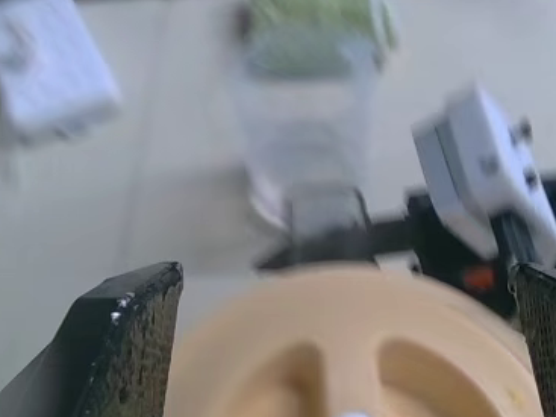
From where the picture was taken, the spot at pixel column 247, row 185 is about 45 cm away.
Between the spot at pixel column 427, row 388 and the spot at pixel column 555, row 348, the lens is nearest to the spot at pixel column 555, row 348.
The picture puts the spot at pixel column 214, row 211 at a depth of 44 cm.
In terms of distance to the camera, between the spot at pixel column 506, row 200 and the spot at pixel column 85, row 363 the larger belongs to the spot at pixel column 506, row 200.
The spot at pixel column 458, row 373 sits 15 cm from the camera.
The direct distance between the spot at pixel column 555, row 348 and the spot at pixel column 214, row 211 works out to 36 cm.
A straight line from the spot at pixel column 85, row 363 to the spot at pixel column 458, row 373 would be 11 cm long.
